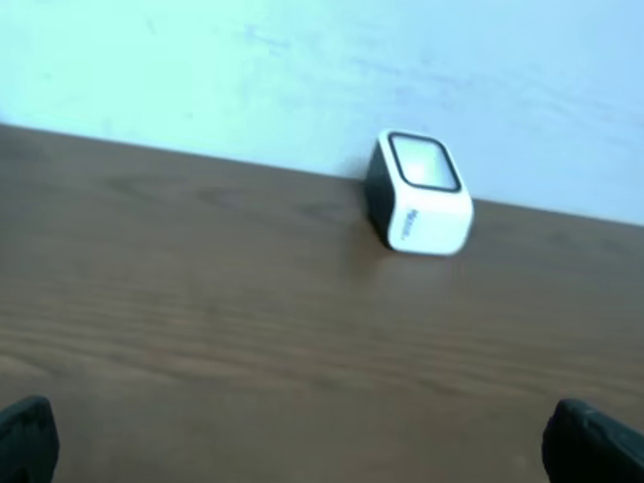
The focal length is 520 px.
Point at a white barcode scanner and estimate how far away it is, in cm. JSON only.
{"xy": [418, 201], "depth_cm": 50.6}
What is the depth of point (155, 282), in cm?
39.2
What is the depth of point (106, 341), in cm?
33.0
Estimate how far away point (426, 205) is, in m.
0.509
